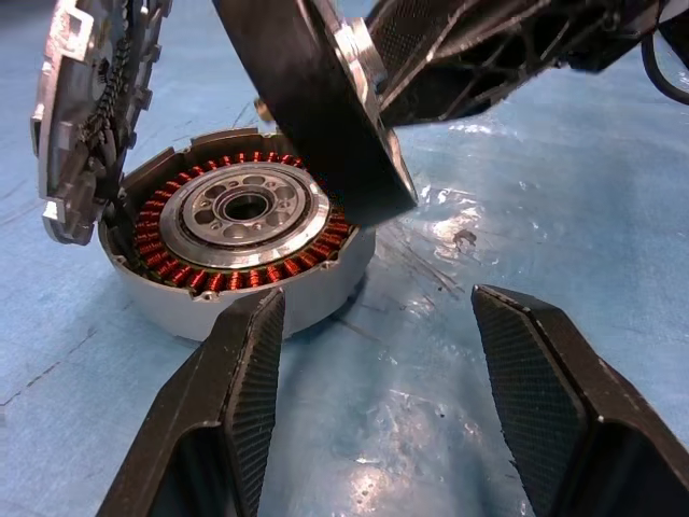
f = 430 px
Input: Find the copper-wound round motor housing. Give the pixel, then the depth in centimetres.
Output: (242, 247), 13.3cm
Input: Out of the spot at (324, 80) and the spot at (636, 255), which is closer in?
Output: The spot at (324, 80).
